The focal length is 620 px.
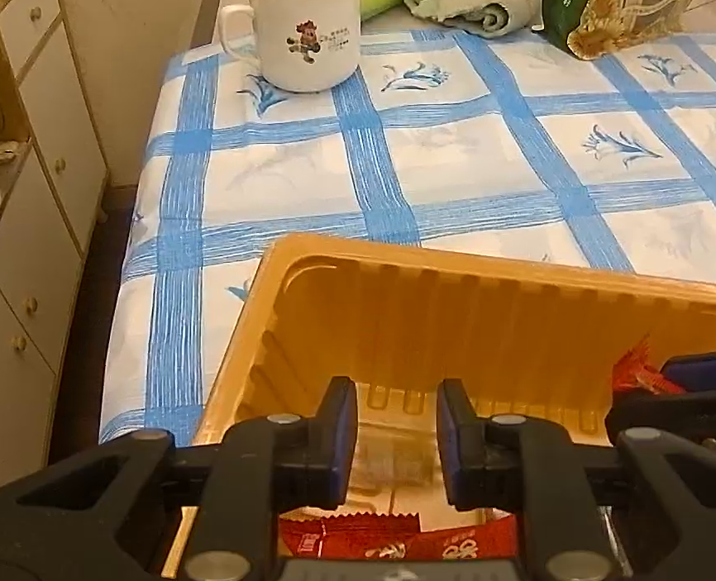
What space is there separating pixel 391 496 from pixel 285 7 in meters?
0.316

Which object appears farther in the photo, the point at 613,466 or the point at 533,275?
the point at 533,275

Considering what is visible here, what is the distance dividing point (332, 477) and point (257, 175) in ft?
1.006

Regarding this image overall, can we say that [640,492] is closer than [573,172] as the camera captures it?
Yes

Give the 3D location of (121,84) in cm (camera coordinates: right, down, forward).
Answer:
(-52.2, -43.6, 121.9)

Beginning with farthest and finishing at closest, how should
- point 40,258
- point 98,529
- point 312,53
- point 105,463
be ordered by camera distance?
point 40,258
point 312,53
point 105,463
point 98,529

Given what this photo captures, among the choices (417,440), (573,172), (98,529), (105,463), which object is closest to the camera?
(98,529)

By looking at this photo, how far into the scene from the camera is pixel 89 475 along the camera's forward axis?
0.084 meters

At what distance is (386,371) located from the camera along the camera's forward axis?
0.892 feet

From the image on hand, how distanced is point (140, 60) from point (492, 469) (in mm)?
1296

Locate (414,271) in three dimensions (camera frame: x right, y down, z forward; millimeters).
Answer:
(22, -7, 241)

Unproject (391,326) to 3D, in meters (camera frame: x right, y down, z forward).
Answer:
(0.014, 0.015, 0.257)

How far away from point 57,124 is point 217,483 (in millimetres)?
1189

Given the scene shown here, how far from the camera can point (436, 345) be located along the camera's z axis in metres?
0.259

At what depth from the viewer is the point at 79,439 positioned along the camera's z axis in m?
1.019

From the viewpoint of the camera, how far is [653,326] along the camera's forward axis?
0.770ft

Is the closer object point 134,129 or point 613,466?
point 613,466

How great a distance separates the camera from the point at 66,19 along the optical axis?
1.086 meters

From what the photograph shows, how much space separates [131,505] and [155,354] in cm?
22.9

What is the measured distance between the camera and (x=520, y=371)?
260 mm

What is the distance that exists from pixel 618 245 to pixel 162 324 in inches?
10.10

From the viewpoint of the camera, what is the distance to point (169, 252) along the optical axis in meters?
0.338

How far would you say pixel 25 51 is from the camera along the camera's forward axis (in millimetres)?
906
